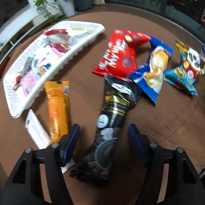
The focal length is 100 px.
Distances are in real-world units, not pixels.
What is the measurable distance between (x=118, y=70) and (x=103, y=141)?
10.5 centimetres

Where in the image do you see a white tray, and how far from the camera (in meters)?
(75, 53), 0.178 meters

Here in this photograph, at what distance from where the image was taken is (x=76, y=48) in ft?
0.539

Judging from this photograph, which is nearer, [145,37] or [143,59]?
[145,37]

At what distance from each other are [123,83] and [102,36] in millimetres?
167

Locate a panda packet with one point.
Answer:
[187, 66]

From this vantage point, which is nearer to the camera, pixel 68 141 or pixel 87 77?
pixel 68 141

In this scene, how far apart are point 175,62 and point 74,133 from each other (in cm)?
22.7

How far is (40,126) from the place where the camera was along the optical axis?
0.131m

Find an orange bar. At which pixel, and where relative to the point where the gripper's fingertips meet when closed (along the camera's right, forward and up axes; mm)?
[58,110], offset (-62, -6, 23)

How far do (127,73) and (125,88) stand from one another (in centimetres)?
3.4

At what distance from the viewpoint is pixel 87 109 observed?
6.20 inches

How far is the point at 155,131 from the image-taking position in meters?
0.132

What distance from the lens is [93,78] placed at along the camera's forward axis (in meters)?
0.175

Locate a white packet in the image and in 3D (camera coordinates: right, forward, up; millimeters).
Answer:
[36, 127], at (-107, 127, -41)

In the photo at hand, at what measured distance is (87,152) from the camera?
133 millimetres

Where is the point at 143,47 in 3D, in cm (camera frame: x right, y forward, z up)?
(9.2, 18.1, 12.4)

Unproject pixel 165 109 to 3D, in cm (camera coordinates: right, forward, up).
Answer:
(10.7, 14.0, -1.2)

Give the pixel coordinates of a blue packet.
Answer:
(153, 69)

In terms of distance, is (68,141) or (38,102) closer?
(68,141)

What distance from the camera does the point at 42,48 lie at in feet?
0.705

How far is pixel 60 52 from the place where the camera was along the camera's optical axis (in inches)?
6.85

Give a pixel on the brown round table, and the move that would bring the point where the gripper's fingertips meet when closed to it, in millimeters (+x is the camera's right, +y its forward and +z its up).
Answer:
[178,120], offset (130, -1, 4)
